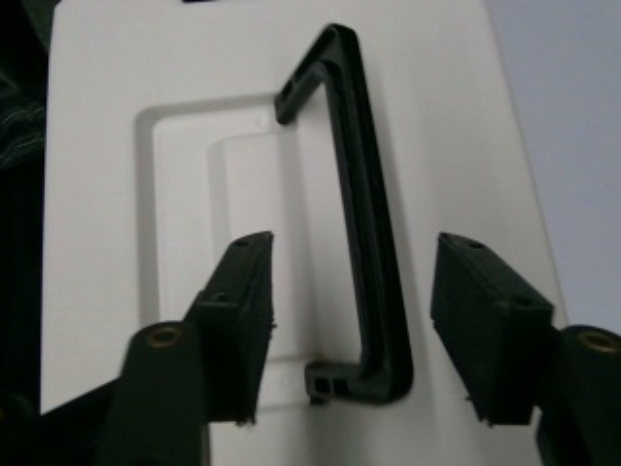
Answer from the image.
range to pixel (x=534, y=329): 7.0 centimeters
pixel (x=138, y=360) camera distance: 6.4 centimeters
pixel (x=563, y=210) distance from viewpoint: 29.6 centimeters
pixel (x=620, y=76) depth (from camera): 31.7 centimeters
